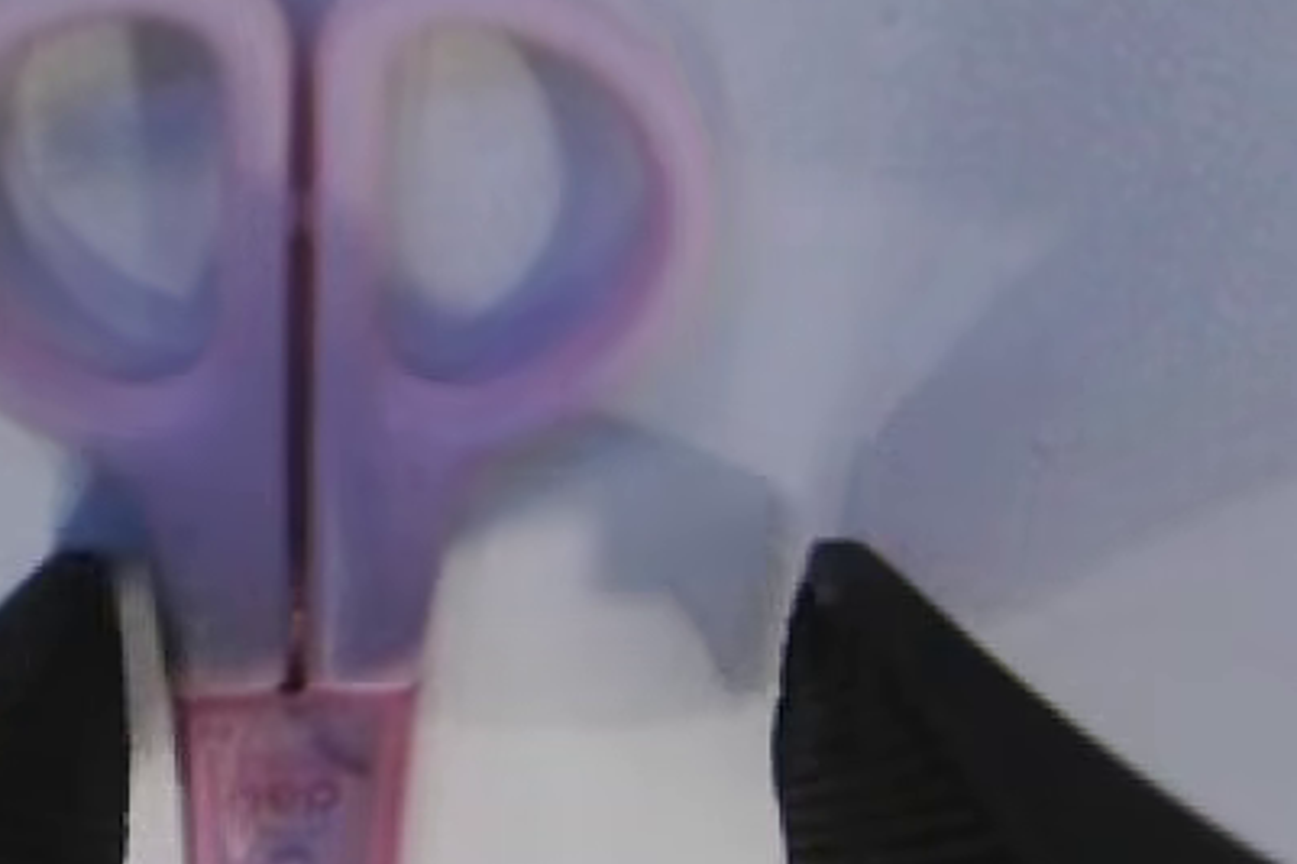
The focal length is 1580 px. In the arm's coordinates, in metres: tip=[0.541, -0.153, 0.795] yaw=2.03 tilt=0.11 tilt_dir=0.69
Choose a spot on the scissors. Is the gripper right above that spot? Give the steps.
Scissors: at (299, 289)
Spot straight below the gripper: (447, 594)
Error right in the picture: about -0.010 m
Error up in the picture: about 0.028 m
Picture right, in the arm's axes = (cos(yaw), sin(yaw)) = (cos(2.03), sin(2.03)) = (-0.443, 0.896)
Picture up, in the arm's axes = (-sin(yaw), cos(yaw)) = (-0.896, -0.443)
Move = error right * picture right + error up * picture up = -0.010 * (-0.443, 0.896) + 0.028 * (-0.896, -0.443) = (-0.021, -0.021) m
Target = tip + move = (0.541, -0.153) + (-0.021, -0.021) = (0.520, -0.174) m
Length of the move = sqrt((-0.021)^2 + (-0.021)^2) = 0.030 m
Lined up (within 0.02 m)? 0.030 >= 0.02, so no
